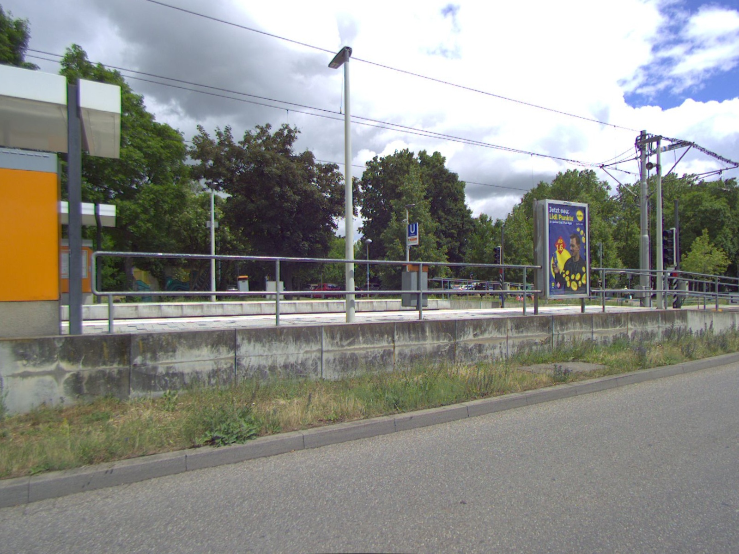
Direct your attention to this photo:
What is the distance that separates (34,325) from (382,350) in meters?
4.32

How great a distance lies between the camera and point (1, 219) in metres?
4.76

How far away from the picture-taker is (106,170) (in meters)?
19.8

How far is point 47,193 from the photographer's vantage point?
493cm

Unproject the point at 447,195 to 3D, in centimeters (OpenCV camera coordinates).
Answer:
(680, -680, 3983)

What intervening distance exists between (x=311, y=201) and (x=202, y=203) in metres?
12.0

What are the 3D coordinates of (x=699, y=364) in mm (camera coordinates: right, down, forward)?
(5891, 1502, 8169)

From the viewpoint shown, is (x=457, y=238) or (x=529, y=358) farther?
(x=457, y=238)

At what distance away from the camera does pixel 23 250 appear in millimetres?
4861

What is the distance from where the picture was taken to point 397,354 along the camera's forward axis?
6.97 m

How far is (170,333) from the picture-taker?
5405mm

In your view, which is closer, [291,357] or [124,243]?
[291,357]

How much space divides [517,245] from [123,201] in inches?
1037

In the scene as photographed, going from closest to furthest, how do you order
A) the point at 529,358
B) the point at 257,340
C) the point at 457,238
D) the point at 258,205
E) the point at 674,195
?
the point at 257,340
the point at 529,358
the point at 258,205
the point at 457,238
the point at 674,195

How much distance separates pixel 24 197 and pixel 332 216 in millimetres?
23674

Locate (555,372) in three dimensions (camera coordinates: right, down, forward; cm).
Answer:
(264, 130, 647)

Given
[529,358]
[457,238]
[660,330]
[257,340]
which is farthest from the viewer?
[457,238]

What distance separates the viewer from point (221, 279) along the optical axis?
112 feet

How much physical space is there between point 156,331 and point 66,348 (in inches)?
35.4

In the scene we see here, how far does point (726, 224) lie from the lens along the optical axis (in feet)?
201

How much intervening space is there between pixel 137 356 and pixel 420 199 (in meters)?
26.3

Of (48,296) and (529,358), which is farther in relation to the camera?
(529,358)

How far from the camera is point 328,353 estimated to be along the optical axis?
21.2 ft
